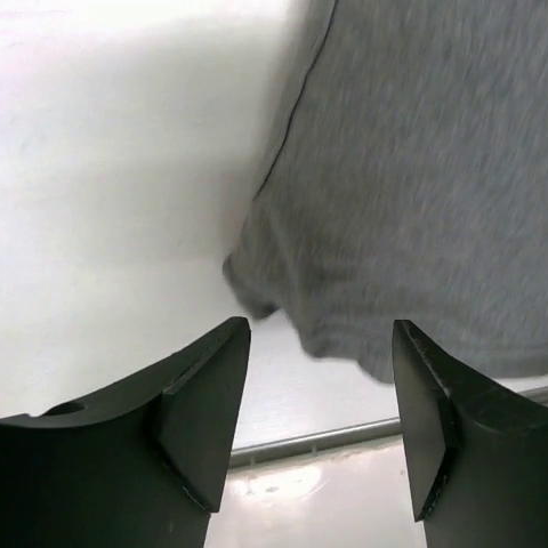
Looking down the gripper's axis, how far ahead of the tips is the cloth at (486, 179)?
Answer:
about 9.2cm
In the left-right direction, how far is the cloth from the fingers?
Answer:
right: 7.8cm
